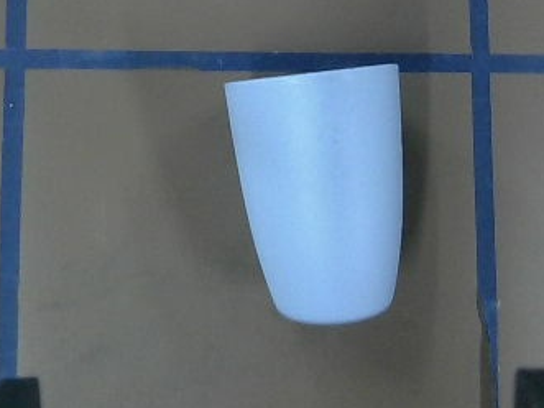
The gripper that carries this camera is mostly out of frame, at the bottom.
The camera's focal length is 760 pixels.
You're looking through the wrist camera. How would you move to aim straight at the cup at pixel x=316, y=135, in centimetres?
right by 2.8 cm and up by 3.3 cm
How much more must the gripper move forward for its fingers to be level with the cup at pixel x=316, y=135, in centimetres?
16.0 cm
